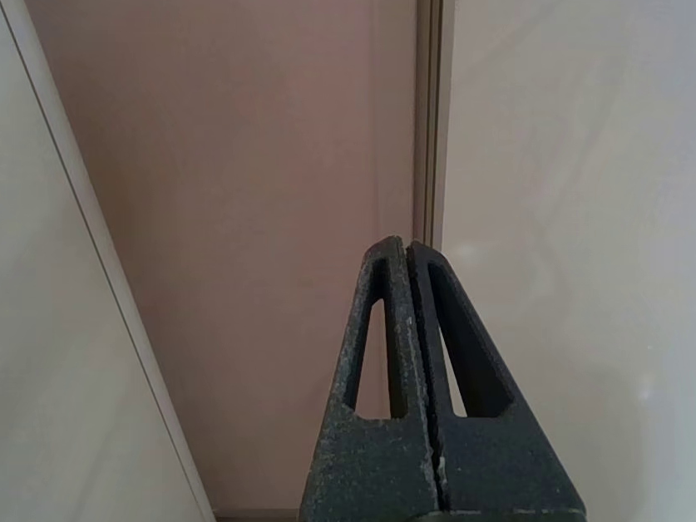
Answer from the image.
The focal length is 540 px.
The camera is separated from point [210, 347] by 26.6 inches.
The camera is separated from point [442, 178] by 17.6 inches.
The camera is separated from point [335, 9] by 17.9 inches.
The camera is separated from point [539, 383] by 23.0 inches.
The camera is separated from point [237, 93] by 19.7 inches.
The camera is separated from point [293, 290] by 24.4 inches.
